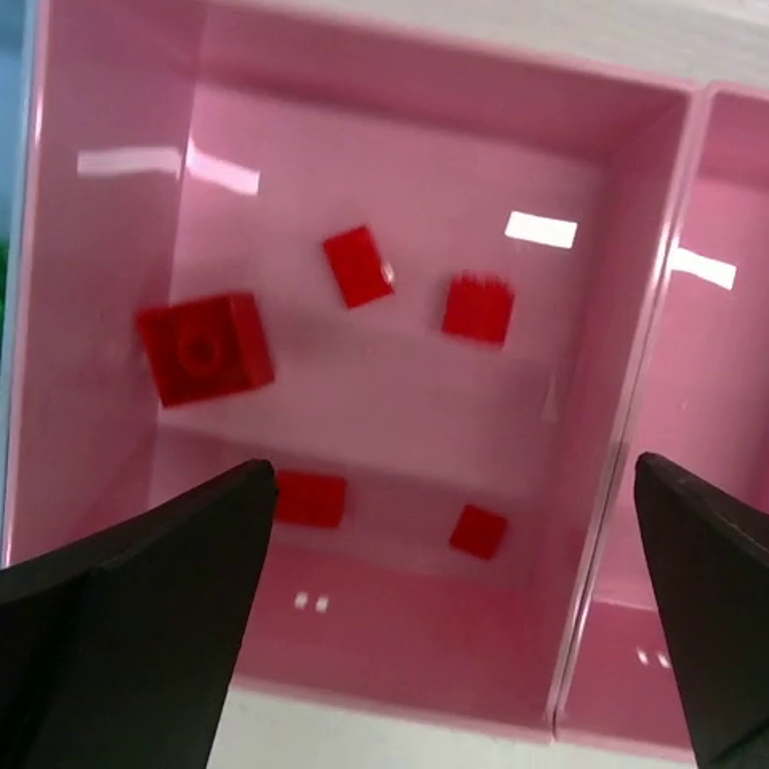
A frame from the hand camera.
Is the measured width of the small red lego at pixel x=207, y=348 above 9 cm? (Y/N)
N.
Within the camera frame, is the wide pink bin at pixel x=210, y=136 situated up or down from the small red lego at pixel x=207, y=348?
Up.
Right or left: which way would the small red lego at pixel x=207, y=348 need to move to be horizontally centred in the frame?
Right.
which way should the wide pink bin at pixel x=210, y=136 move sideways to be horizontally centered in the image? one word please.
Right.
